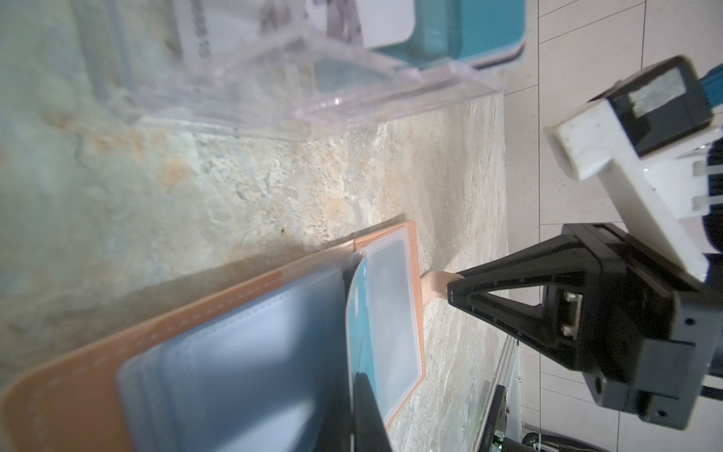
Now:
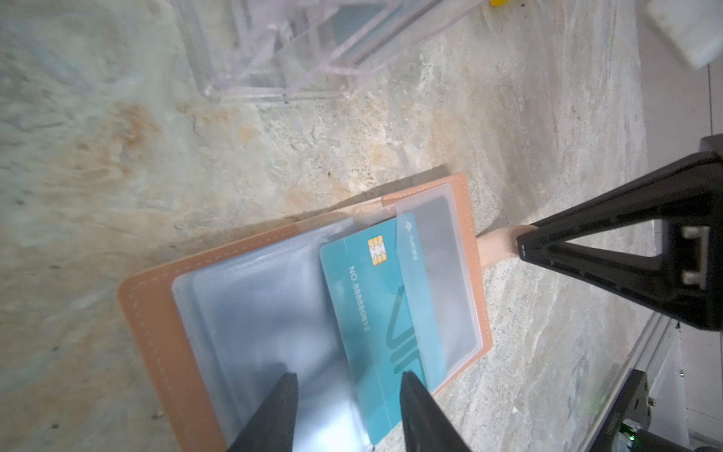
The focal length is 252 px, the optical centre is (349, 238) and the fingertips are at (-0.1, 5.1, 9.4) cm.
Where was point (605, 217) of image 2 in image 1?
[516, 277]
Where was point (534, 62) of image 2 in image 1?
[454, 135]
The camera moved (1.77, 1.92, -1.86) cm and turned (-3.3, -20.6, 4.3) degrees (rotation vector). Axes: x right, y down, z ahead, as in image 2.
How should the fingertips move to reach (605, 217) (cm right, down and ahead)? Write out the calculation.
Same point in image 1: (516, 277)
Lens distortion: small
Corrected for the turn = (516, 277) rotated by (3.3, 20.6, -4.3) degrees = (699, 253)
Parallax in x = 699 - 605 = 94 px
Pixels from centre = 699 - 349 = 350 px
Depth = (focal length × move right - pixels from centre × move ahead) / parallax = (252 × 1.77 - 350 × (-1.86)) / 94 = (446.04 - (-651)) / 94 = 1097.04 / 94 = 11.7 cm
Right of the camera = (x - centre x) × depth / focal length = (605 - 349) × 11.7 / 252 = 11.9 cm
Down from the camera = (y - centre y) × depth / focal length = (217 - 238) × 11.7 / 252 = -1.0 cm
Offset = (right, down, depth) - fingertips = (11.9, -1.0, 11.7) - (-0.1, 5.1, 9.4) = (12.0, -6.1, 2.3) cm
Between the fingers? no
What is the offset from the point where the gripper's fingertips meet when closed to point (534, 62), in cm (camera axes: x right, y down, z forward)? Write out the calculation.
Same point in image 1: (454, 135)
Lens distortion: small
Corrected for the turn = (454, 135) rotated by (3.3, 20.6, -4.3) degrees = (579, 73)
Parallax in x = 579 - 534 = 45 px
Pixels from centre = 579 - 349 = 230 px
Depth = (focal length × move right - pixels from centre × move ahead) / parallax = (252 × 1.77 - 230 × (-1.86)) / 45 = (446.04 - (-427.8)) / 45 = 873.84 / 45 = 19.4 cm
Right of the camera ≈ 14.3 cm
Down from the camera ≈ -12.7 cm
Offset = (right, down, depth) - fingertips = (14.3, -12.7, 19.4) - (-0.1, 5.1, 9.4) = (14.4, -17.8, 10.0) cm
Between the fingers? no
